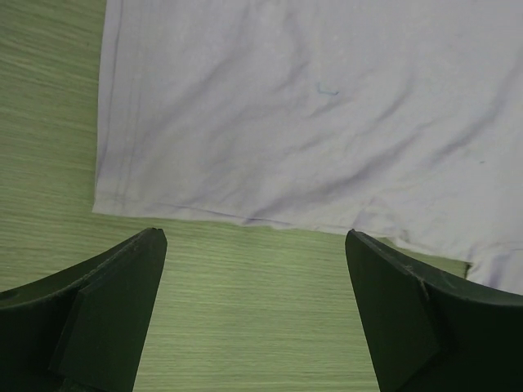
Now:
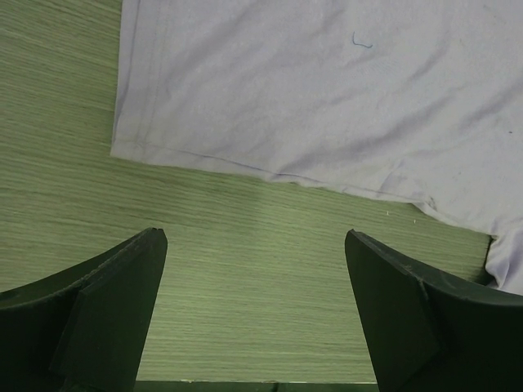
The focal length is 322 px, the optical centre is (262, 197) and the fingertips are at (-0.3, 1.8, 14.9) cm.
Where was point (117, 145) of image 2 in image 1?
[98, 203]
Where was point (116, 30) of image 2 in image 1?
[94, 98]
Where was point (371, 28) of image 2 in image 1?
[336, 77]
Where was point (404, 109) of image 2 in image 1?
[373, 149]
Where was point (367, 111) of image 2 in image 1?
[335, 154]
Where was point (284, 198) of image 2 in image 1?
[259, 239]
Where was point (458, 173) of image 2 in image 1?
[430, 205]
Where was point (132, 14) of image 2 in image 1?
[108, 83]
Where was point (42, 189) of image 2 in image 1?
[31, 244]
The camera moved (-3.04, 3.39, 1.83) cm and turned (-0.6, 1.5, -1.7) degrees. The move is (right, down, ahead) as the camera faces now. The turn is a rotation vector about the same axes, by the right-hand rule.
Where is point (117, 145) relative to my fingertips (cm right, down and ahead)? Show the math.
Same point in image 1: (98, 203)
Lens distortion: small
With the camera's turn undone = (98, 203) rotated by (0.6, -1.5, 1.7) degrees = (87, 195)
Parallax in y = 195 − 145 = 50 px
Pixels from centre = 195 − 197 = -2 px
Depth = (focal length × move down − pixels from centre × move ahead) ÷ parallax = (322 × 3.39 − (-2) × 1.83) ÷ 50 = (1091.58 − (-3.66)) ÷ 50 = 1095.24 ÷ 50 = 21.9 cm
Right of the camera = (x − centre x) × depth ÷ focal length = (117 − 262) × 21.9 ÷ 322 = -9.9 cm
Down from the camera = (y − centre y) × depth ÷ focal length = (145 − 197) × 21.9 ÷ 322 = -3.5 cm
From the fingertips = (right, down, depth) − fingertips = (-9.9, -3.5, 21.9) − (-0.3, 1.8, 14.9) = (-9.6, -5.3, 7.0) cm
Would the fingertips close on that exact spot? no
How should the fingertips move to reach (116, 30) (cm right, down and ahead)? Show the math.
Same point in image 1: (94, 98)
Lens distortion: small
With the camera's turn undone = (94, 98) rotated by (0.6, -1.5, 1.7) degrees = (86, 88)
Parallax in y = 88 − 30 = 58 px
Pixels from centre = 88 − 197 = -109 px
Depth = (focal length × move down − pixels from centre × move ahead) ÷ parallax = (322 × 3.39 − (-109) × 1.83) ÷ 58 = (1091.58 − (-199.47)) ÷ 58 = 1291.05 ÷ 58 = 22.3 cm
Right of the camera ≈ -10.2 cm
Down from the camera ≈ -11.8 cm
From the fingertips = (right, down, depth) − fingertips = (-10.2, -11.8, 22.3) − (-0.3, 1.8, 14.9) = (-9.9, -13.6, 7.4) cm
Would the fingertips close on that exact spot? no
